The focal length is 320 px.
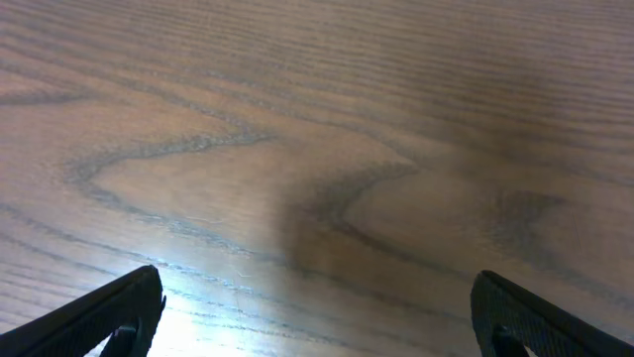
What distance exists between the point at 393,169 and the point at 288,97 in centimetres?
7.2

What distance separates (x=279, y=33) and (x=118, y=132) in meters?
0.110

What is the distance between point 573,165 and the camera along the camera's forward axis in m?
0.175

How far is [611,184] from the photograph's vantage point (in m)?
0.172

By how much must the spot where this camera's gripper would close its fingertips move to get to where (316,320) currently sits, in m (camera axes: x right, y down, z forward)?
(0.001, 0.036, 0.064)

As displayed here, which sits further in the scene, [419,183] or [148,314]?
[419,183]

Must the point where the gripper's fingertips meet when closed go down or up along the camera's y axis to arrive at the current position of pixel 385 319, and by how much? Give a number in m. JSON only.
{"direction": "down", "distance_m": 0.036}

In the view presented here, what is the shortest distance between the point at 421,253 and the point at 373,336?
47 mm

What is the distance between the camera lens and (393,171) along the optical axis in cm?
17.5

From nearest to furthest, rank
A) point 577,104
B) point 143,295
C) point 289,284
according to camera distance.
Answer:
1. point 143,295
2. point 289,284
3. point 577,104

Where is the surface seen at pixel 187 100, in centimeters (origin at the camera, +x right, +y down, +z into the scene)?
(-7.3, -4.4, 18.5)

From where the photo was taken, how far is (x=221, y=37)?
0.635 ft

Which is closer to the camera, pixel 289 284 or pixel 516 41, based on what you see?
pixel 289 284

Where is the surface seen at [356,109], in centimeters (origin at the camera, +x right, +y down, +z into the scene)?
(2.4, -3.8, 18.3)

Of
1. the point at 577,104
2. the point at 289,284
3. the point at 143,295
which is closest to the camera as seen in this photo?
the point at 143,295

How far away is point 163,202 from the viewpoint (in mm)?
172

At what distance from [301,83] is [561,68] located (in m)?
0.153

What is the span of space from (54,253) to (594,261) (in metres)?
0.280

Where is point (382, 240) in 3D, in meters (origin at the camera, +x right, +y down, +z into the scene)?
(0.036, 0.033, 0.167)

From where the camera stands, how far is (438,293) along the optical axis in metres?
0.161

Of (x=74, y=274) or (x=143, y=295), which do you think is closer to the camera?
(x=143, y=295)

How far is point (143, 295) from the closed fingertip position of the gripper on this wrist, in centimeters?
4.7

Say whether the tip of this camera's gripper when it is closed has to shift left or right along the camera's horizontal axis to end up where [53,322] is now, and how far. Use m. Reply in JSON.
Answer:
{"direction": "left", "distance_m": 0.050}

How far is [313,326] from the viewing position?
15.8 cm

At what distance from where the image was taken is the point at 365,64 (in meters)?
0.189

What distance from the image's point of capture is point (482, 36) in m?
0.192

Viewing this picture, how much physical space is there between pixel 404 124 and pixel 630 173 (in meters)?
0.125
